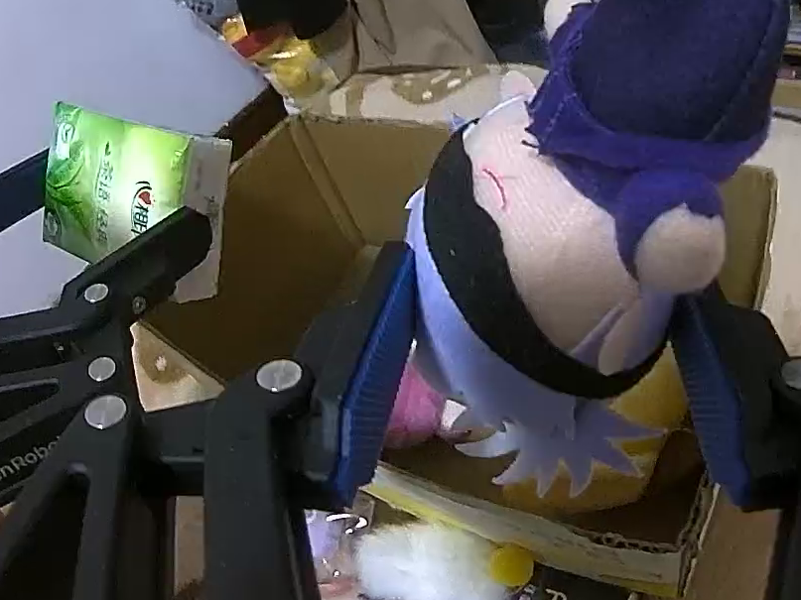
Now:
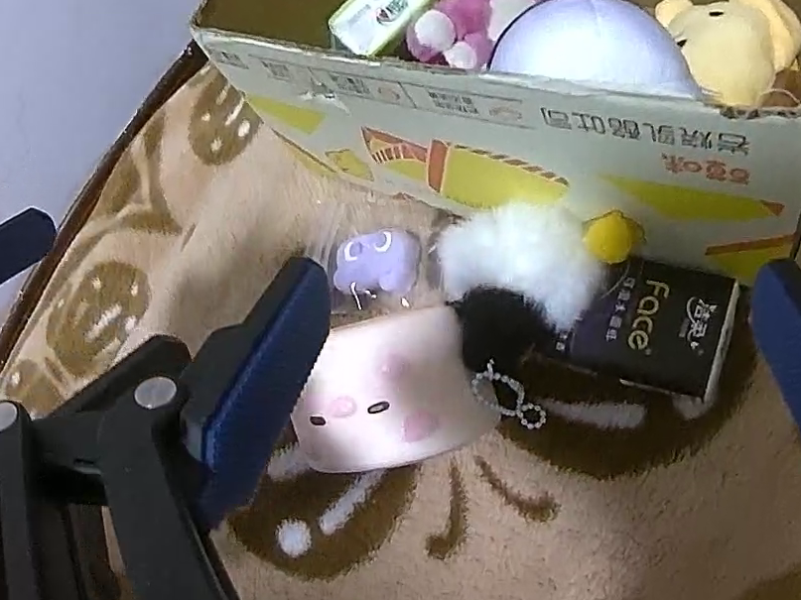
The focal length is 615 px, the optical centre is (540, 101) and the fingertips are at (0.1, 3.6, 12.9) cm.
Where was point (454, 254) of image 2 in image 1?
[369, 563]
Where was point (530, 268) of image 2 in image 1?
[434, 596]
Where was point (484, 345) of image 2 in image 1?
out of view
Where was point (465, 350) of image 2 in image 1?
out of view
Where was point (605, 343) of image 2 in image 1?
out of view
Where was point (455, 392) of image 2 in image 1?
out of view
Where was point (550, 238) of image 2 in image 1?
[456, 569]
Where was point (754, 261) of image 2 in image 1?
[645, 589]
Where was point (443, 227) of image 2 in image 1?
[364, 520]
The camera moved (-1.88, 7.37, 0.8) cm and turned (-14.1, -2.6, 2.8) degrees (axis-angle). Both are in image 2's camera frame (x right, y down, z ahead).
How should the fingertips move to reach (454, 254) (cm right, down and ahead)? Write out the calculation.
Match in image 1: (369, 563)
Lens distortion: too large to triangulate
Estimated depth ~ 20.3 cm
Right of the camera ~ -3.0 cm
Down from the camera ~ 5.2 cm
From the fingertips = (right, down, depth) - fingertips = (-3.0, 5.2, 20.3) - (0.1, 3.6, 12.9) = (-3.1, 1.6, 7.4) cm
Is that point where the fingertips would close? no
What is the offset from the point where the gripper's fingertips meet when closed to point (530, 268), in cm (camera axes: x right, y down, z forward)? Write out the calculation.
Match in image 1: (434, 596)
Lens distortion: too large to triangulate
Estimated depth ~ 19.0 cm
Right of the camera = (x - centre x) * depth / focal length = (530 - 540) * 19.0 / 615 = -0.3 cm
Down from the camera = (y - centre y) * depth / focal length = (268 - 101) * 19.0 / 615 = 5.2 cm
From the fingertips = (right, down, depth) - fingertips = (-0.3, 5.2, 19.0) - (0.1, 3.6, 12.9) = (-0.4, 1.6, 6.1) cm
Is that point where the fingertips would close? no
